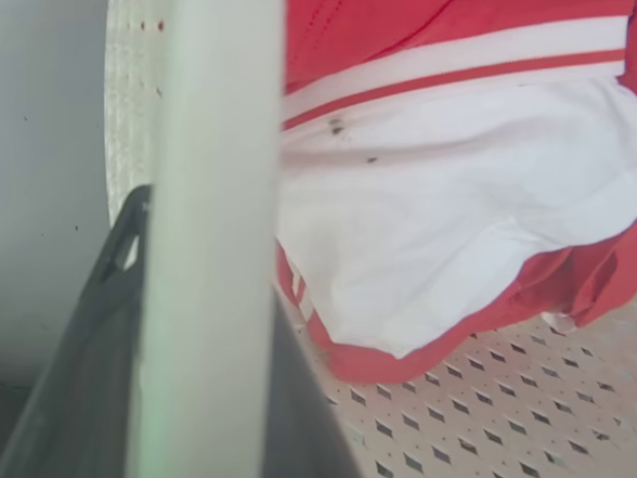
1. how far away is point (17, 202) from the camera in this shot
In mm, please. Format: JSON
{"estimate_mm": 350}
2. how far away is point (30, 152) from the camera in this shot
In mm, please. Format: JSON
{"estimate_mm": 342}
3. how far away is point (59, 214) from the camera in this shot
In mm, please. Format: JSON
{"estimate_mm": 370}
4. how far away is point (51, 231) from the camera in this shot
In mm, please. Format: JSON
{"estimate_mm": 372}
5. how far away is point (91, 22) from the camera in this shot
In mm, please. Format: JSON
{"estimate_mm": 329}
